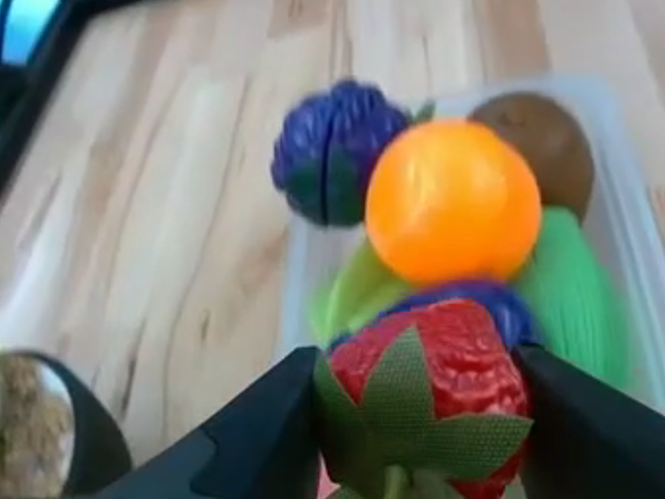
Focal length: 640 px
Depth reading at the brown kiwi in cm?
22.1 centimeters
How wide do my fingers need to spread to hold the orange fruit in cm?
5.1 centimeters
Give an estimate of the distance between the orange fruit at (x=454, y=194) and the brown kiwi at (x=525, y=117). In cm, please.
6.0 centimeters
